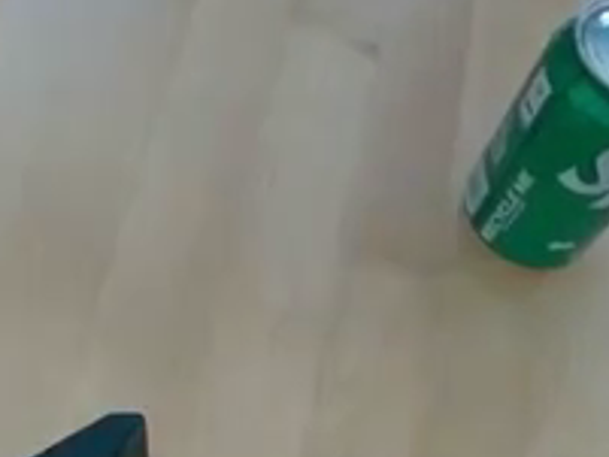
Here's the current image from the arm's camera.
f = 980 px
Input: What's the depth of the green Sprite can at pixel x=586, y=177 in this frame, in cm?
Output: Around 38.7 centimetres
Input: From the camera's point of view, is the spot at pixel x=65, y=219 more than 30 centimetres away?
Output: Yes
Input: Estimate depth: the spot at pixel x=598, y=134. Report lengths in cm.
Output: Around 36.9 centimetres
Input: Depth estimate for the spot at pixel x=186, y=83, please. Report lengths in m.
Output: Around 0.474 metres
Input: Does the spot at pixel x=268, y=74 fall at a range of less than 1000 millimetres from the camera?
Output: Yes
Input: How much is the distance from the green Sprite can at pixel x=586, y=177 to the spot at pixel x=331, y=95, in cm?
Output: Around 14.8 centimetres
